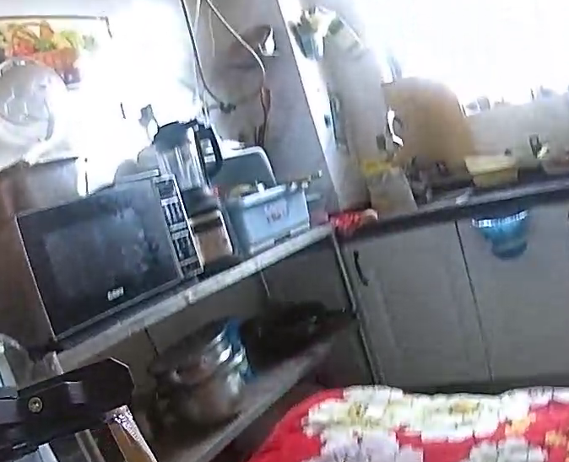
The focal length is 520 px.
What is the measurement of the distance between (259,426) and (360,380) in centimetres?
54.5

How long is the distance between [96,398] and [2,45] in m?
1.550

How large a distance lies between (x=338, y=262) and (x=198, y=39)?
1.063 metres

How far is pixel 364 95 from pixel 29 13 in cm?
145.2

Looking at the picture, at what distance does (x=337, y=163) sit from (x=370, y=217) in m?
0.482

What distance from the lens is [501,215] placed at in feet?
5.021

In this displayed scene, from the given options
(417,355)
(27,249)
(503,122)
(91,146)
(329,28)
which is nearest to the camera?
(27,249)

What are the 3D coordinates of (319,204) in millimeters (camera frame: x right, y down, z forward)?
(130, -101, 1966)

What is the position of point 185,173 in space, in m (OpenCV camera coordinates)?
(-0.271, -0.165, 1.405)

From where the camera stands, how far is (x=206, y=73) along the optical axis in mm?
2049

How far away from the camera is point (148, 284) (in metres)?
1.159

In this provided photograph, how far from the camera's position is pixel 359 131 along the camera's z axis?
7.605ft

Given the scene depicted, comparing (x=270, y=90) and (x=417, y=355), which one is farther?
(x=270, y=90)

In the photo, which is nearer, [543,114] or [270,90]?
[543,114]

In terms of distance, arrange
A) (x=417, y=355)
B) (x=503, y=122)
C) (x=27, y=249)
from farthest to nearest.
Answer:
(x=503, y=122), (x=417, y=355), (x=27, y=249)

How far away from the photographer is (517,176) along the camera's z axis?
1.850 m

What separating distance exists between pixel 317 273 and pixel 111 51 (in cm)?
111.2

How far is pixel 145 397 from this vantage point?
1323 mm

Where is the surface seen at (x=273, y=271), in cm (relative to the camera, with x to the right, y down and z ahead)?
(-4.4, 15.8, 201.6)

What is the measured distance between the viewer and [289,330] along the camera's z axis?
65.30 inches

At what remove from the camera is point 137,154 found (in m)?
1.700

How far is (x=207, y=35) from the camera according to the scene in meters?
2.027

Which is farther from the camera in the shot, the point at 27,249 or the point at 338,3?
the point at 338,3
